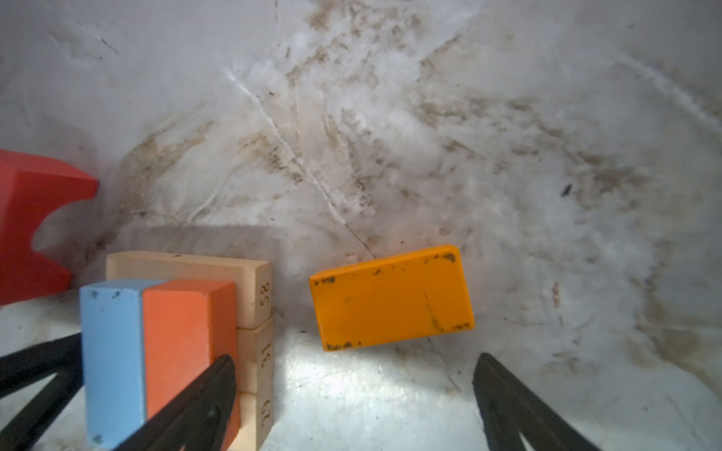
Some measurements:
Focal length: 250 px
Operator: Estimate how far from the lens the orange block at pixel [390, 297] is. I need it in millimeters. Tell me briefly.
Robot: Close to 95 mm.
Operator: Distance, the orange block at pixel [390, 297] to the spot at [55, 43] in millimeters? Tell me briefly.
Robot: Roughly 211 mm.
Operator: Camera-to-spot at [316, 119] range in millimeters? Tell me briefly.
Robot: 112 mm.
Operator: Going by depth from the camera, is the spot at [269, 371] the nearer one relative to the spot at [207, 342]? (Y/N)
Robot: N
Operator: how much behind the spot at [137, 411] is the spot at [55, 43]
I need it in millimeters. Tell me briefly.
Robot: Something like 40 mm.
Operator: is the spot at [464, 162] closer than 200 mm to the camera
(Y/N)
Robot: Y
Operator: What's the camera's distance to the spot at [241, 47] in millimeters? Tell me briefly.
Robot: 117 mm.
